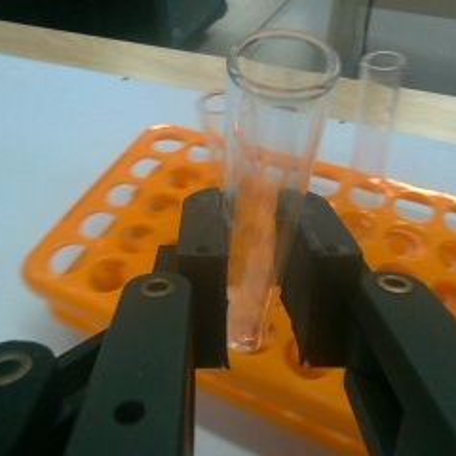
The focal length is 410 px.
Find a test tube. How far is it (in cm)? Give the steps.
Location: (382, 65)
Edge pixels: (358, 111), (394, 118)
Span in pixels = sqrt((394 - 358)^2 + (118 - 111)^2) = 37 px
Actual span: about 1.4 cm
Depth = focal length * actual span / span in pixels = 410 * 1.4 / 37 = 15.5 cm
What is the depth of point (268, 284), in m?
0.091
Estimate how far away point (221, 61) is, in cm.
44.0
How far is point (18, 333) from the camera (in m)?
0.216
